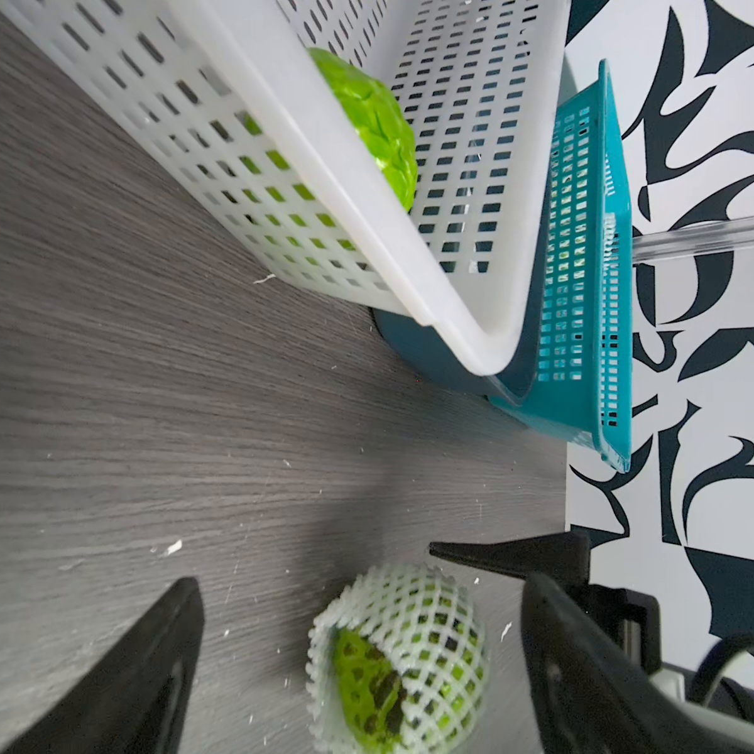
Question: sideways move needed to align with the white basket at (474, 100) (centimeters)? Just the number. Positive means left.
Answer: -6.5

Question: Would a 10 centimeters advance of the TCP along its approach vector fall short of the white basket at (474, 100)? Yes or no?
Answer: Yes

